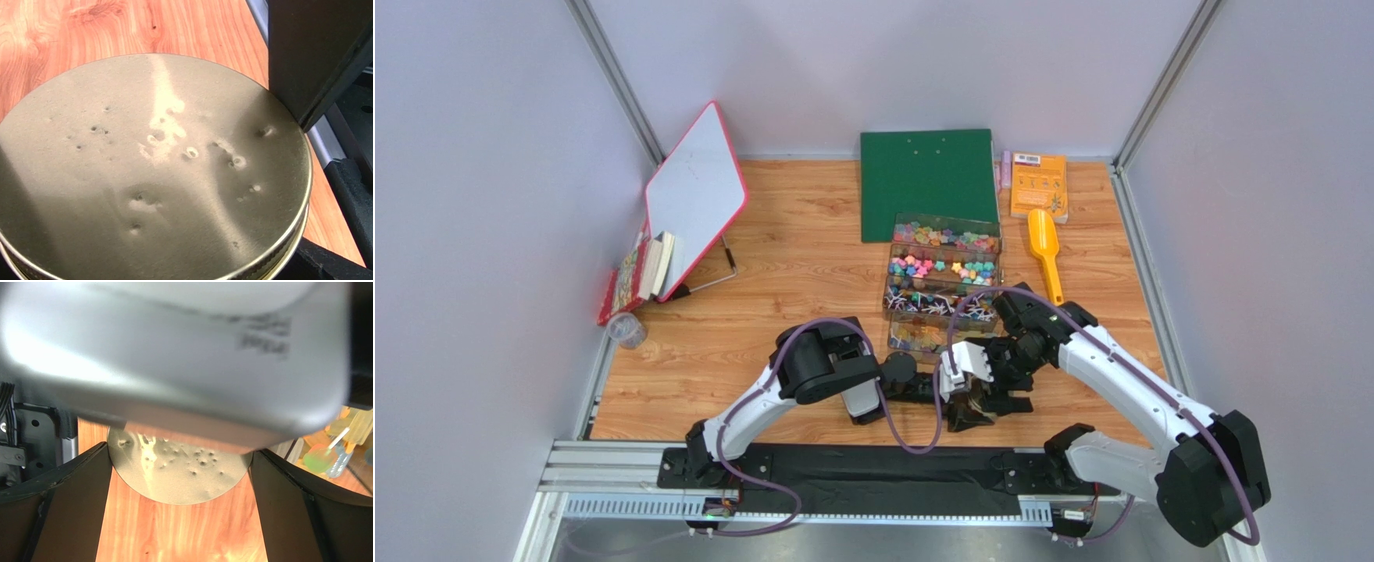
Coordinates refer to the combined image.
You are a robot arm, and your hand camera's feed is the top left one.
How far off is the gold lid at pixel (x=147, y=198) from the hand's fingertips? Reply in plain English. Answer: The gap between the jaw tips and the gold lid at pixel (x=147, y=198) is about 7.0 cm.
